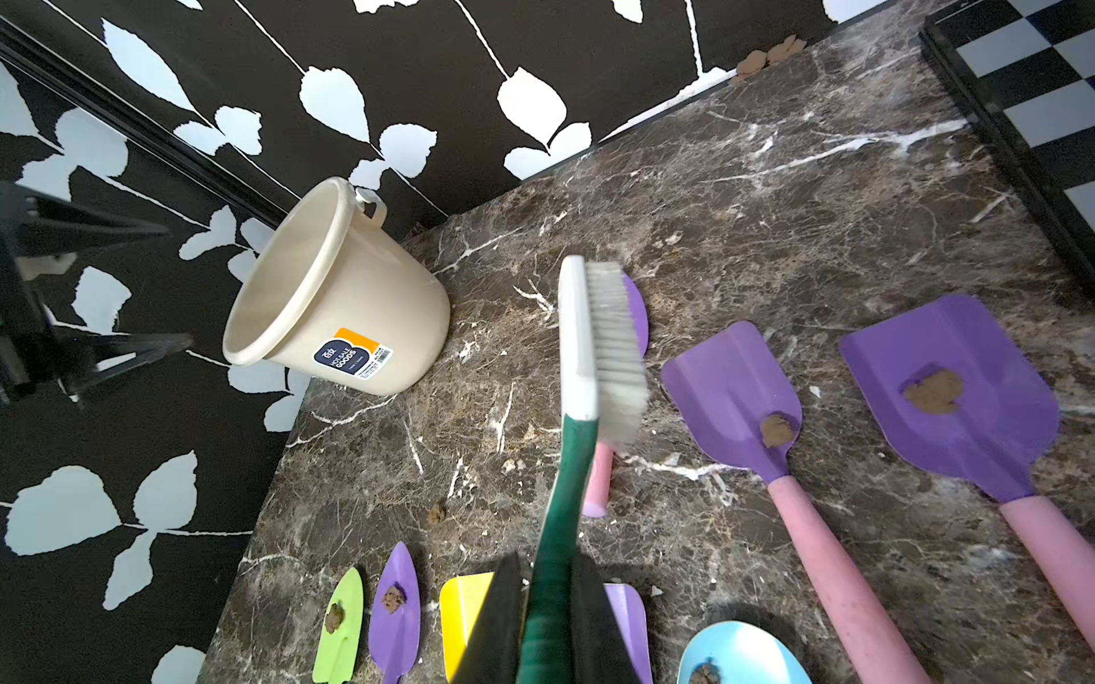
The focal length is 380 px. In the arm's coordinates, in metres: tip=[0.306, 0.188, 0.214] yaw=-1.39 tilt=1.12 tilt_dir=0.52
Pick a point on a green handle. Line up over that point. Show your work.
Green handle: at (545, 644)
Going straight down, the gripper lands at: (544, 570)
Error right in the image: about 0.012 m
Error up in the image: about -0.013 m
Image right, in the arm's axes = (cos(yaw), sin(yaw)) = (cos(-1.39), sin(-1.39)) = (0.180, -0.984)
Image up, in the arm's axes = (-sin(yaw), cos(yaw)) = (0.984, 0.180)
Move = error right * image right + error up * image up = 0.012 * (0.180, -0.984) + (-0.013) * (0.984, 0.180) = (-0.011, -0.014) m
Target = tip + move = (0.306, 0.188) + (-0.011, -0.014) = (0.295, 0.174) m
Length of the move = sqrt((-0.011)^2 + (-0.014)^2) = 0.018 m
Lined up to begin with (within 0.02 m)? 0.018 < 0.02, so yes
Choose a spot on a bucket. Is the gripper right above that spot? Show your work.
Bucket: at (340, 309)
Going straight down, the gripper lands at: (544, 570)
Error right in the image: about -0.272 m
Error up in the image: about 0.218 m
Image right, in the arm's axes = (cos(yaw), sin(yaw)) = (cos(-1.39), sin(-1.39)) = (0.180, -0.984)
Image up, in the arm's axes = (-sin(yaw), cos(yaw)) = (0.984, 0.180)
Move = error right * image right + error up * image up = -0.272 * (0.180, -0.984) + 0.218 * (0.984, 0.180) = (0.166, 0.307) m
Target = tip + move = (0.306, 0.188) + (0.166, 0.307) = (0.472, 0.495) m
Length of the move = sqrt(0.166^2 + 0.307^2) = 0.349 m
Lined up (within 0.02 m)? 0.349 >= 0.02, so no
